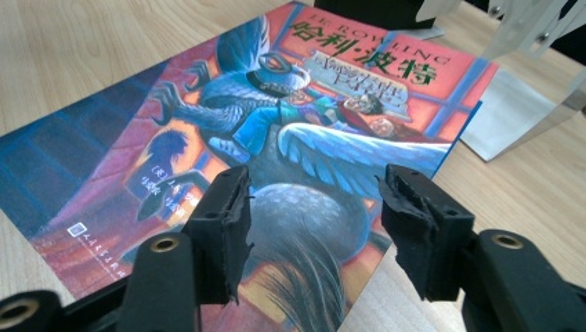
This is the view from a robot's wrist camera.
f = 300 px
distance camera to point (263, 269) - 0.112 metres
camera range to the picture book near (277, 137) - 0.154 metres
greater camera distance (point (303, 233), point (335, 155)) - point (335, 155)
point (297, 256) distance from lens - 0.116 metres
